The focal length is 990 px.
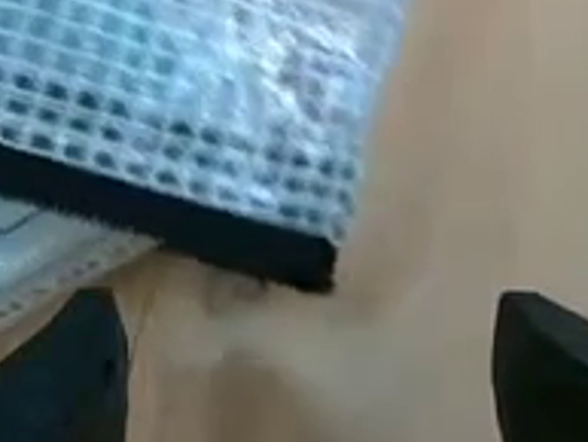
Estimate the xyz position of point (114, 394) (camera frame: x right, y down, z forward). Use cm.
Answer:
(-1.6, 1.5, 8.8)

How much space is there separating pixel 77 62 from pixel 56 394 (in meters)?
0.05

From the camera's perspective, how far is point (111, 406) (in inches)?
3.43

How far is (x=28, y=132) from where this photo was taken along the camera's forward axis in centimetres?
11.4

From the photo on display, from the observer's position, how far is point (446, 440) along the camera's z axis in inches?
5.15

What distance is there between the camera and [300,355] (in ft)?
0.45

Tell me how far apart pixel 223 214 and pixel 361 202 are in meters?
0.03

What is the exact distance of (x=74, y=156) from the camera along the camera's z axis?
0.376 feet

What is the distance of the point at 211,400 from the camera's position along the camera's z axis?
5.43 inches

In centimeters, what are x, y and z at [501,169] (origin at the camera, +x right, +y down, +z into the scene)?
(2.8, -0.7, 13.8)

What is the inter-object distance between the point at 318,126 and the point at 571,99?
0.130 feet

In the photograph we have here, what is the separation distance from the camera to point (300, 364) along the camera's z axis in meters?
0.14

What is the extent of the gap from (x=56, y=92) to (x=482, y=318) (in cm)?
6.3

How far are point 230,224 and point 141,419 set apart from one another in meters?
0.04

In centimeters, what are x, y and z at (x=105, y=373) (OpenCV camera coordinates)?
(-1.6, 1.3, 8.4)

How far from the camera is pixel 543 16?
142 mm

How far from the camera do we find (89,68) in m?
0.12

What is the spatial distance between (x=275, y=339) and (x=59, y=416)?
67 millimetres
